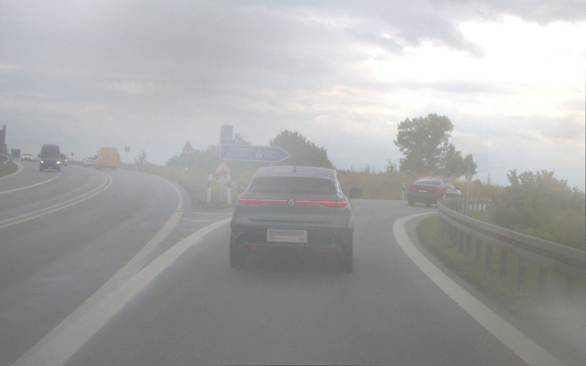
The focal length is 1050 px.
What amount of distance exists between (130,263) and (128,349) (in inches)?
271

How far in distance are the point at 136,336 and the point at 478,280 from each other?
277 inches

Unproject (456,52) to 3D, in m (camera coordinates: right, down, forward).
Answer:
(5.66, -4.32, 35.83)

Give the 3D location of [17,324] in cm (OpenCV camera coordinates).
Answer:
(-251, 132, 962)

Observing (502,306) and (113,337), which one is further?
(502,306)

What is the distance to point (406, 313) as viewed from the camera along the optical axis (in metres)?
11.0

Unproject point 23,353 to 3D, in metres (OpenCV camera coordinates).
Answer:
(-2.07, 1.34, 8.09)

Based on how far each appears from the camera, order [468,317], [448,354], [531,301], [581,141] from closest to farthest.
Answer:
1. [448,354]
2. [468,317]
3. [531,301]
4. [581,141]

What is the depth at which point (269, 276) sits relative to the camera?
541 inches

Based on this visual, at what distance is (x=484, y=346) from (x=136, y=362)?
10.1 ft

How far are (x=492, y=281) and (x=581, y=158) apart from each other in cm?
2177

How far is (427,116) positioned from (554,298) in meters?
24.0

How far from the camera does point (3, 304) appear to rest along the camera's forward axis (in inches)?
427

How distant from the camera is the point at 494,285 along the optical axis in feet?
46.7

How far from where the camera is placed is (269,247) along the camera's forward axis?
13808mm

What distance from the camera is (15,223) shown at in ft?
78.4

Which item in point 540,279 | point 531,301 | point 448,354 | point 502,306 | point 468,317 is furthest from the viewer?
point 540,279

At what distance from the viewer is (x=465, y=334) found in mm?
9722

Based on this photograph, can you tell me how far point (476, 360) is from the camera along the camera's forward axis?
8416 millimetres

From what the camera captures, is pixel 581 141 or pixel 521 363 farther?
pixel 581 141

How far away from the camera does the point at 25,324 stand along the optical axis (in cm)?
943

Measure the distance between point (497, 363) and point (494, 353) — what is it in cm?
40
